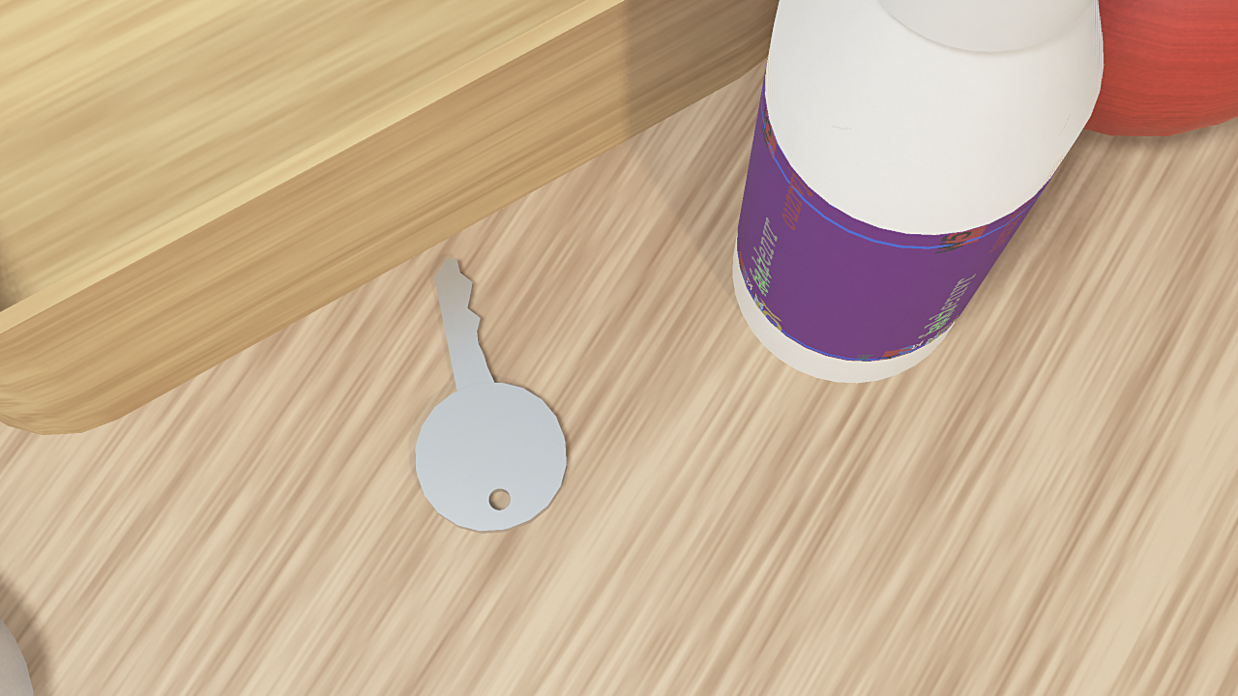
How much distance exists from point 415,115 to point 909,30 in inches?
3.67

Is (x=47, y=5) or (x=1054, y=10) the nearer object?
(x=1054, y=10)

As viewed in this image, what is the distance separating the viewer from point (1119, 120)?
0.27 metres

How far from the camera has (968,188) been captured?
198mm

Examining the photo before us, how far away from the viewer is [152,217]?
0.29 metres

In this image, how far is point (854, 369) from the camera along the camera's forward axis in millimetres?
279

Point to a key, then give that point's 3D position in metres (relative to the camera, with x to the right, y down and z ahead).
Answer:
(486, 432), at (-0.024, 0.016, 0.282)

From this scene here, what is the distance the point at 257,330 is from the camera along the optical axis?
11.25 inches

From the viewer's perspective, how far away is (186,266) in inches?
9.75

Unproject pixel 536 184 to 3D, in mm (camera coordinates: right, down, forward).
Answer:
(-16, -32, 296)

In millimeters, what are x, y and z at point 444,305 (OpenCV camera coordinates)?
(-33, -8, 290)

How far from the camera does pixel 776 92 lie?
20.8cm

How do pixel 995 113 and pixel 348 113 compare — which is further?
pixel 348 113

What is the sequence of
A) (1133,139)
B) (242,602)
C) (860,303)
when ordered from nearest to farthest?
(860,303)
(242,602)
(1133,139)

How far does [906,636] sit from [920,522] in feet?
0.07

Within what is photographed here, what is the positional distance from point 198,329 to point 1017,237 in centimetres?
15.4

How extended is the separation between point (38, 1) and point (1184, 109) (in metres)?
0.22

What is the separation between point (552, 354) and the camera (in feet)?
0.95
